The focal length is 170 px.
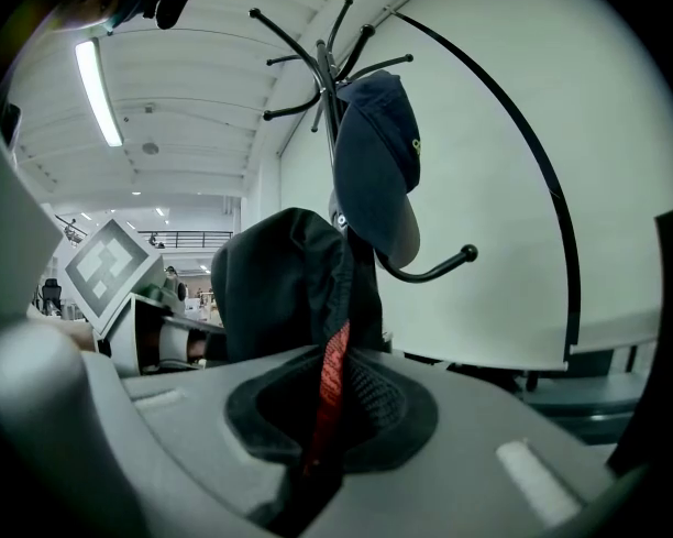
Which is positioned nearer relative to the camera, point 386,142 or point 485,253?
point 386,142

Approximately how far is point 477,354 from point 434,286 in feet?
0.769

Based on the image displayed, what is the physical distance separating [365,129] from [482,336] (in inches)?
20.74

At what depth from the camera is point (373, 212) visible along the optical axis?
129 millimetres

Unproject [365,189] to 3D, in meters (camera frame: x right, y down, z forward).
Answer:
(0.023, -0.062, 0.122)

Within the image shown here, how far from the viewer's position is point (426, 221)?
1.552ft

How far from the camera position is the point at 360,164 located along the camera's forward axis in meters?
0.116

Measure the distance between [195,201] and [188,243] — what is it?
1.337m

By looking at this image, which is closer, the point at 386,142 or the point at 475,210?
the point at 386,142

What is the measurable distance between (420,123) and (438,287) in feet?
1.855

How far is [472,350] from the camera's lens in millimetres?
363

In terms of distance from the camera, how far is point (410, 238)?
0.240 meters

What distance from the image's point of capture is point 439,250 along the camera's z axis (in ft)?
1.463

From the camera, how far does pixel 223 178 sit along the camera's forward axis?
218.7cm

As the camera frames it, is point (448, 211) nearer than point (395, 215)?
No

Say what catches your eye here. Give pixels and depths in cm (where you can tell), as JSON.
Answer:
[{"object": "dark navy cap", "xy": [381, 165], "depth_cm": 12.3}, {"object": "red strip", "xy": [331, 385]}]

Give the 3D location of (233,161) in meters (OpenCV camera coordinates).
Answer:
(-1.530, -1.593, 1.958)

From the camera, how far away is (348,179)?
0.115 metres
